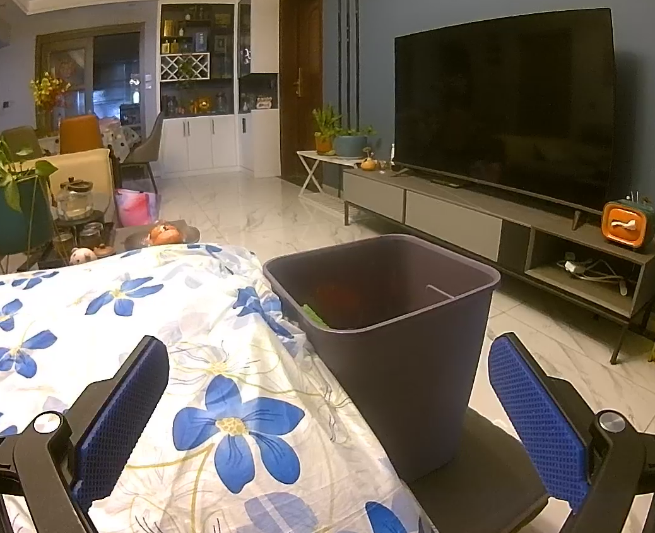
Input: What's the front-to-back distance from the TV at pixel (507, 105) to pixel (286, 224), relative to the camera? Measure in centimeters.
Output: 115.1cm
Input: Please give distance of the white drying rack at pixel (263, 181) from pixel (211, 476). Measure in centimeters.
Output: can't see any white drying rack
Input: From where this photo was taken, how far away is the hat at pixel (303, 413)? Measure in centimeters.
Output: hat not found
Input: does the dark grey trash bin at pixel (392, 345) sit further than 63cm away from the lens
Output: no
